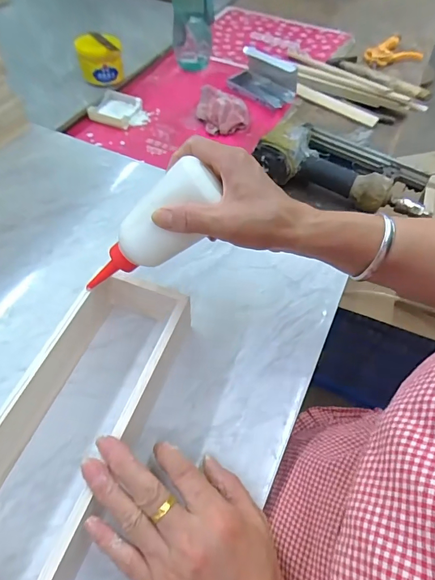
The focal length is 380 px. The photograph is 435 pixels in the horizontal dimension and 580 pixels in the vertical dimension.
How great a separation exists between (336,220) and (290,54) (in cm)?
71.1

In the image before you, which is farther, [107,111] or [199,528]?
[107,111]

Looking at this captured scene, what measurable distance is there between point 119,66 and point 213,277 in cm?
49.4

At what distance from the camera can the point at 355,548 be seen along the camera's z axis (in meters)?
0.177

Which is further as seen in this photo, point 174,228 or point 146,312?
point 146,312

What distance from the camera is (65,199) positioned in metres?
0.526

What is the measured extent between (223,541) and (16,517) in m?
0.178

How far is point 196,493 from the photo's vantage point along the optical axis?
27.4 centimetres

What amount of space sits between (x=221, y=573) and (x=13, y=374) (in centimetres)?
26.4

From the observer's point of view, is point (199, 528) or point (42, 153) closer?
point (199, 528)

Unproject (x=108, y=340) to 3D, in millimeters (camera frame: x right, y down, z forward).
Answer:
(-115, 53, 406)

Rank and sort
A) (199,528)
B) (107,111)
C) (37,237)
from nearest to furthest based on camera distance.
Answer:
(199,528) < (37,237) < (107,111)

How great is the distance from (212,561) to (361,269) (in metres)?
0.250

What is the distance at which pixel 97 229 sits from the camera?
503 mm

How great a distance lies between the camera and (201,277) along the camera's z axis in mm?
459

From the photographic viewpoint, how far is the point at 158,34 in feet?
2.843

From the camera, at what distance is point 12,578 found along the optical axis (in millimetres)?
290

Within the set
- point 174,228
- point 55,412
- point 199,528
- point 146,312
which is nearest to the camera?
point 199,528

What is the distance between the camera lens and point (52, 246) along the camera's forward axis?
0.485 metres

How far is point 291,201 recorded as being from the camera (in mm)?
315

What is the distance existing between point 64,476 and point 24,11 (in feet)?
3.594

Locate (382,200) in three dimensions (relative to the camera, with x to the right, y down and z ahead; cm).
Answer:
(22.1, -11.9, 51.4)

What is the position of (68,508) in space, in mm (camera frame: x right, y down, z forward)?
(-123, 180, 317)
